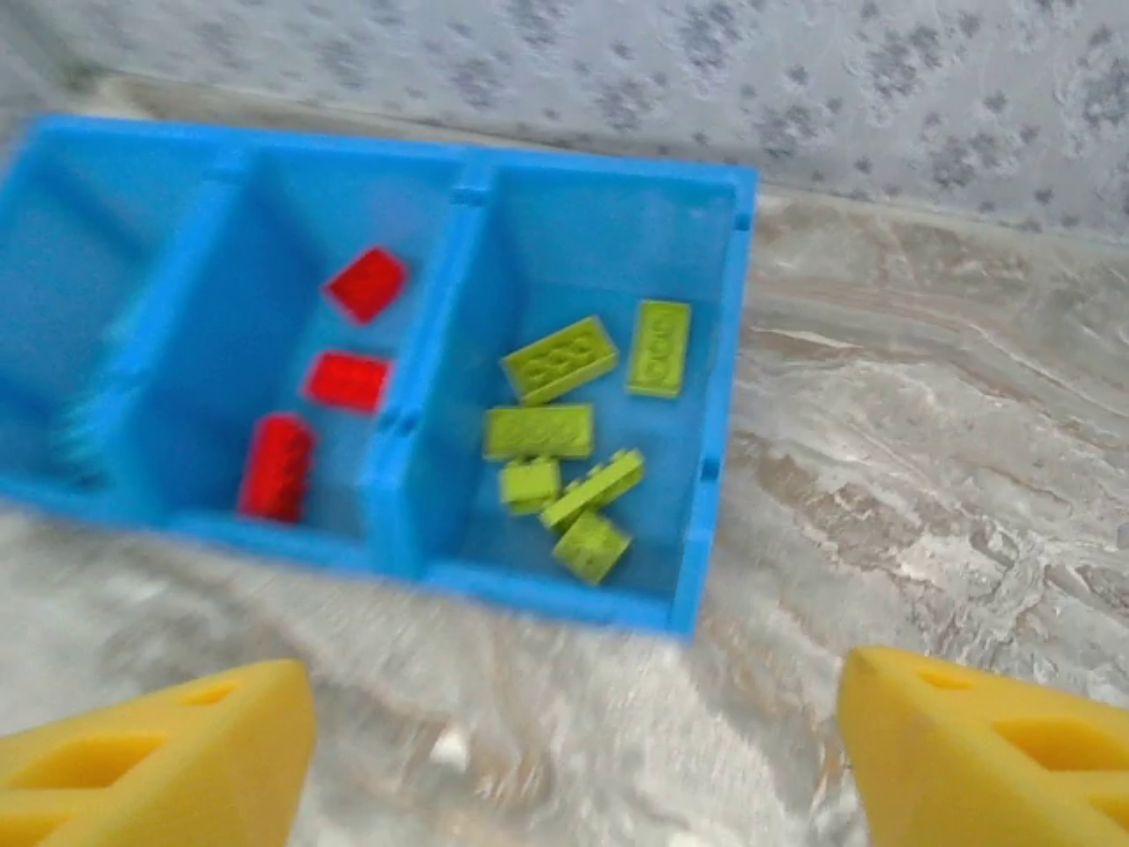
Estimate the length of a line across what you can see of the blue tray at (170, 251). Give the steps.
Real span ≈ 24.4 cm
Edges: (333, 570), (384, 141)
Apparent span = √((384 − 333)² + (570 − 141)²) = 432 px
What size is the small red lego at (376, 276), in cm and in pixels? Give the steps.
Real span ≈ 4.9 cm
Edges: (343, 308), (396, 258)
Apparent span = √((396 − 343)² + (308 − 258)²) = 73 px
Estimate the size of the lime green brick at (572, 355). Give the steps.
Real span ≈ 6.8 cm
Edges: (512, 385), (609, 338)
Apparent span = √((609 − 512)² + (385 − 338)²) = 108 px
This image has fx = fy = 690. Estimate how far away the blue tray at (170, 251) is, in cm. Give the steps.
Distance = focal length × real span ÷ apparent span = 690 × 24.4 ÷ 432 = 39.0 cm
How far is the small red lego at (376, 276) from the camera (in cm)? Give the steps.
Distance = focal length × real span ÷ apparent span = 690 × 4.9 ÷ 73 = 46.3 cm
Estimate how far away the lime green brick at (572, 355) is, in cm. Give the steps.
Distance = focal length × real span ÷ apparent span = 690 × 6.8 ÷ 108 = 43.4 cm
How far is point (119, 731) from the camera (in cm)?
7.1
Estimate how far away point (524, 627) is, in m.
0.393
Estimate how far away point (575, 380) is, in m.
0.431
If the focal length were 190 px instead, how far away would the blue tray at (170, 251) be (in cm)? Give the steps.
Distance = focal length × real span ÷ apparent span = 190 × 24.4 ÷ 432 = 10.7 cm
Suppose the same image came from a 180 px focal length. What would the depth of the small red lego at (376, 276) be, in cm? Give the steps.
Distance = focal length × real span ÷ apparent span = 180 × 4.9 ÷ 73 = 12.1 cm
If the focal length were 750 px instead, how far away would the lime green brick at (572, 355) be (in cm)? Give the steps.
Distance = focal length × real span ÷ apparent span = 750 × 6.8 ÷ 108 = 47.2 cm
